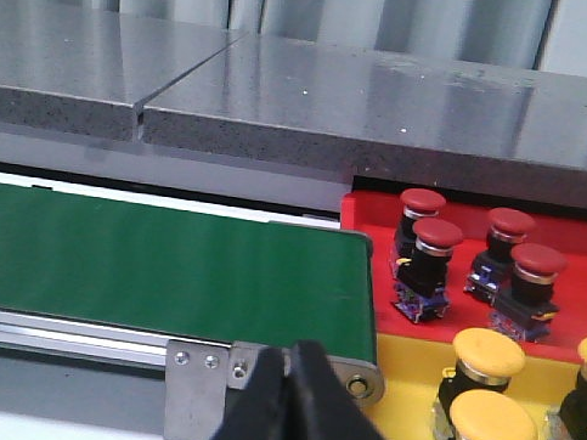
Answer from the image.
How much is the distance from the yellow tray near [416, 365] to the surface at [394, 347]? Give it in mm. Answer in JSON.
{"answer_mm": 19}
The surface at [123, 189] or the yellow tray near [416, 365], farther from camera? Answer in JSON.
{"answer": "surface at [123, 189]"}
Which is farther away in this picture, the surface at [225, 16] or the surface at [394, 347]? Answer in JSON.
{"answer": "surface at [225, 16]"}
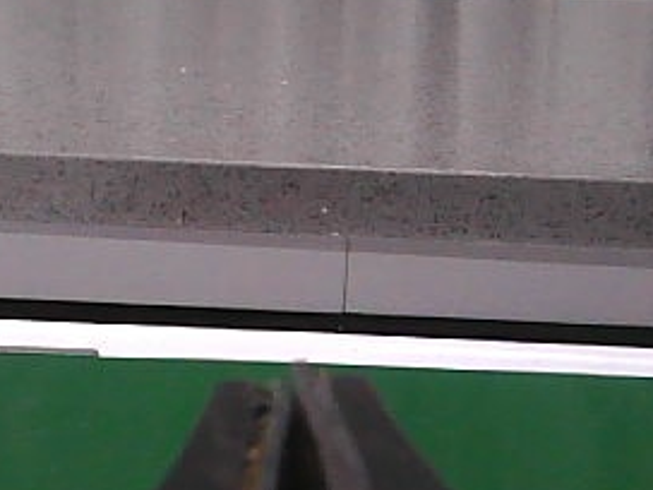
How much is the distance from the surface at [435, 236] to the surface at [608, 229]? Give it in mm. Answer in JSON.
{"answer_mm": 90}
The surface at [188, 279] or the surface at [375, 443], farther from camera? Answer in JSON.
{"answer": "surface at [188, 279]"}
